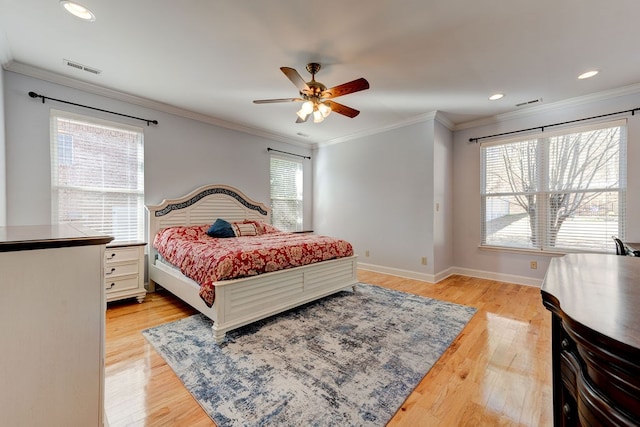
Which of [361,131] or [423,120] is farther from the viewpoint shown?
[361,131]

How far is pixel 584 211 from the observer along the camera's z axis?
3492 mm

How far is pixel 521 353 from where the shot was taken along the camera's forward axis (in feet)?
6.79

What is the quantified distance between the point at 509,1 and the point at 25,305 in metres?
3.12

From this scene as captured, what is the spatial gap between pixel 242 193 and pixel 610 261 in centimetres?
435

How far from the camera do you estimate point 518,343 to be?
2.21 meters

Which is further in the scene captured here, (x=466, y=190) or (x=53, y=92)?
(x=466, y=190)

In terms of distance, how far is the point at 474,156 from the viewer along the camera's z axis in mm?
4363

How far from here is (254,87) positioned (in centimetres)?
318

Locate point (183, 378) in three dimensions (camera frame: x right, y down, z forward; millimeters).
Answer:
(-914, 1105, 1759)

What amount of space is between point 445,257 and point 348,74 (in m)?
3.24

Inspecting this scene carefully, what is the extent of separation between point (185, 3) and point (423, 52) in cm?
199

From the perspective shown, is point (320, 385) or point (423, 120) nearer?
point (320, 385)

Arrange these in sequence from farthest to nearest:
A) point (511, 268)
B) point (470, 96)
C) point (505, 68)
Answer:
1. point (511, 268)
2. point (470, 96)
3. point (505, 68)

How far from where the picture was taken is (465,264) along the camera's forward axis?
4.46 m

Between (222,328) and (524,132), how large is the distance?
4736 mm

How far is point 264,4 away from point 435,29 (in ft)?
4.42

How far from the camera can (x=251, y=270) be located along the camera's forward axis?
2.43 meters

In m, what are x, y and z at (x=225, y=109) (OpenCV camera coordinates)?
(-1.40, -1.54, 3.89)

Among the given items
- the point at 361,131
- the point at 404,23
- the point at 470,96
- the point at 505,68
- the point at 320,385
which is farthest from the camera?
the point at 361,131

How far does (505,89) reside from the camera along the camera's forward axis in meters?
3.18

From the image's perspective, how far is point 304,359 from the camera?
6.49 ft

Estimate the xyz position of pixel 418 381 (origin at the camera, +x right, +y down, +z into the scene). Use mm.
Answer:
(653, 1114, 1742)
